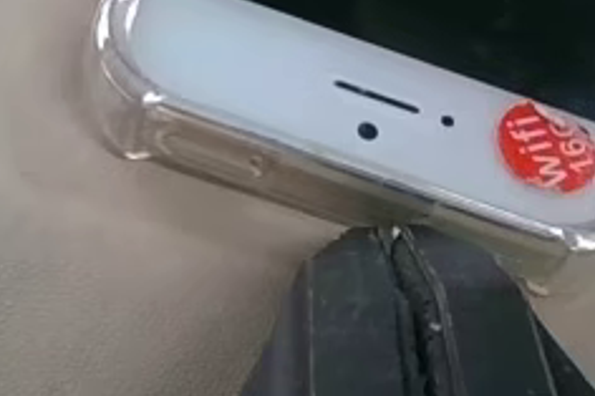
### Find the true width of the small red round sticker.
[a] 3 cm [b] 1 cm [c] 12 cm [d] 5 cm
b

